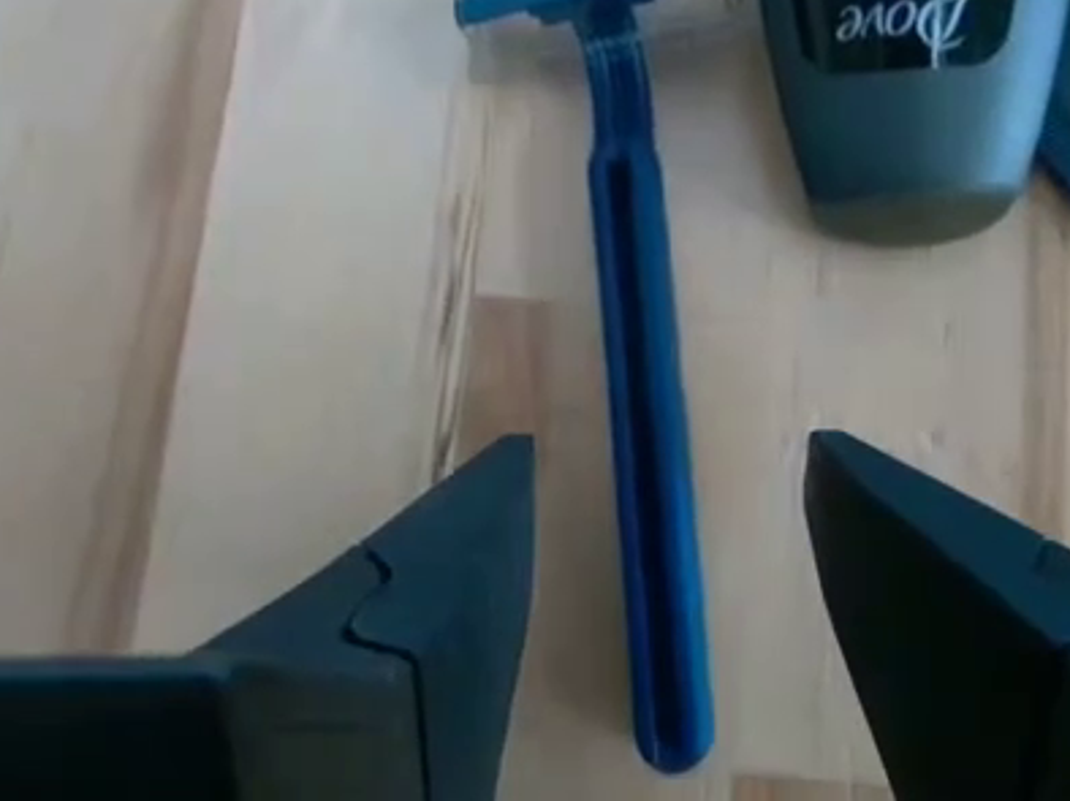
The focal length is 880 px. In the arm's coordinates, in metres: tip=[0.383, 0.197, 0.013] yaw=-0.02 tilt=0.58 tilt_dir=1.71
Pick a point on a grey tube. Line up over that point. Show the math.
Grey tube: at (908, 12)
Going straight down, the gripper lands at: (687, 462)
Gap right in the picture ≈ 0.029 m
Gap up in the picture ≈ 0.055 m
Picture right, in the arm's axes = (cos(yaw), sin(yaw)) = (cos(-0.02), sin(-0.02)) = (1.000, -0.020)
Picture up, in the arm's axes = (-sin(yaw), cos(yaw)) = (0.020, 1.000)
Move = gap right × picture right + gap up × picture up = 0.029 × (1.000, -0.020) + 0.055 × (0.020, 1.000) = (0.030, 0.054) m
Target = tip + move = (0.383, 0.197) + (0.030, 0.054) = (0.413, 0.251) m
Length of the move = √(0.030² + 0.054²) = 0.062 m
Lined up before the move (within 0.02 m)? 0.062 ≥ 0.02, so no
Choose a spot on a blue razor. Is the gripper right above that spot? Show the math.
Blue razor: at (639, 367)
Going straight down, the gripper lands at: (687, 462)
Gap right in the picture ≈ -0.006 m
Gap up in the picture ≈ 0.013 m
Picture right, in the arm's axes = (cos(yaw), sin(yaw)) = (cos(-0.02), sin(-0.02)) = (1.000, -0.020)
Picture up, in the arm's axes = (-sin(yaw), cos(yaw)) = (0.020, 1.000)
Move = gap right × picture right + gap up × picture up = -0.006 × (1.000, -0.020) + 0.013 × (0.020, 1.000) = (-0.006, 0.013) m
Target = tip + move = (0.383, 0.197) + (-0.006, 0.013) = (0.377, 0.210) m
Length of the move = √((-0.006)² + 0.013²) = 0.014 m
Lined up (within 0.02 m)? 0.014 < 0.02, so yes
